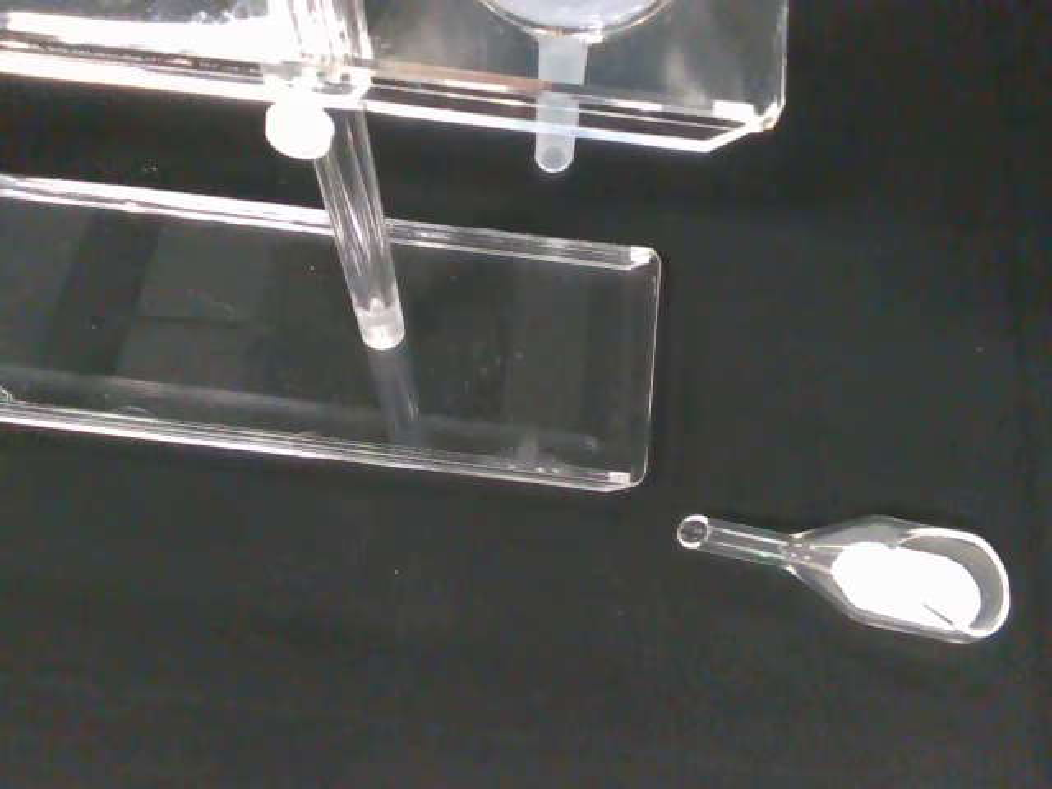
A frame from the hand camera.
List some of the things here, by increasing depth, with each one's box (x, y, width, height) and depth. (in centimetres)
- clear glass tube: [314, 112, 92, 238], 26.8 cm
- clear scoop with powder: [677, 516, 334, 128], 33.7 cm
- clear acrylic rack: [0, 0, 787, 491], 37.1 cm

